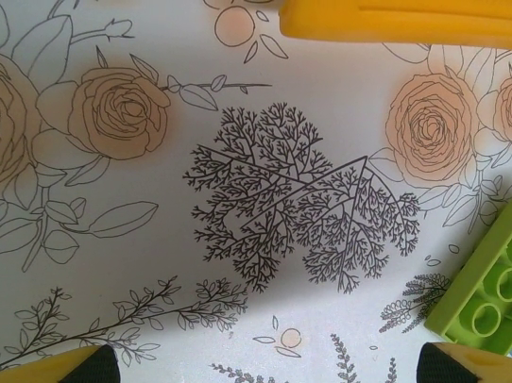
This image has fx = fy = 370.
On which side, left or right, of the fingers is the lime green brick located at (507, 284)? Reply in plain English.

Right, judging by the image.

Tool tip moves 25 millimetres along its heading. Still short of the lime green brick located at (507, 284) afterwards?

yes

